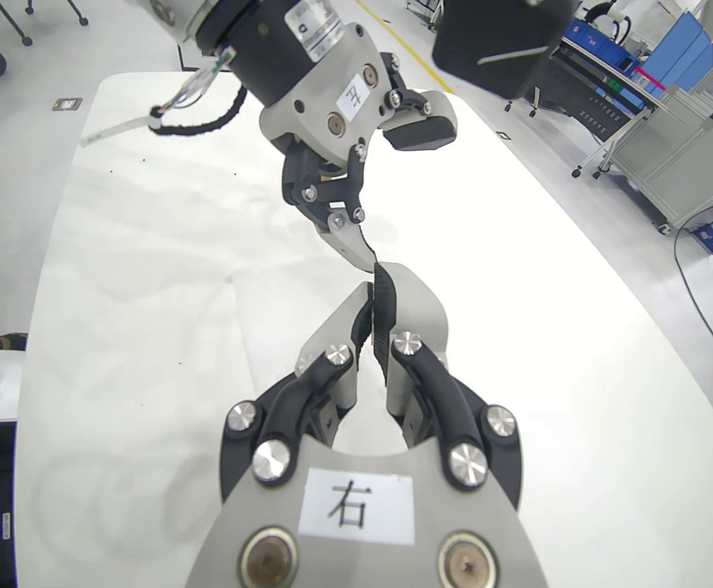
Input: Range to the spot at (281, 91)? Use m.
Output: ~0.119m.
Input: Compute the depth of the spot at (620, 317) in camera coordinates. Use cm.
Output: ~29.1cm.
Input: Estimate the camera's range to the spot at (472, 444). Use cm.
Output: ~6.1cm.
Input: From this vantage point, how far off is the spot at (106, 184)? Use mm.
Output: ~236mm.
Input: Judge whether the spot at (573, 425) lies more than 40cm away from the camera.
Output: Nope.
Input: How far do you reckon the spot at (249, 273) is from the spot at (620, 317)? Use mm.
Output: ~396mm.
